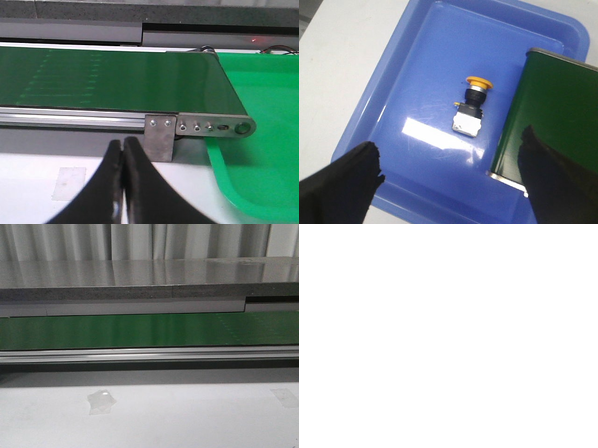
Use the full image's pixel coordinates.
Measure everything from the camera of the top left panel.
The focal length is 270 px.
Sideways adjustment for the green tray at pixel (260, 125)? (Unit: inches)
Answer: 7.4 right
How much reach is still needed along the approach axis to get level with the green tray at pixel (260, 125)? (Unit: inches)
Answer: 9.3
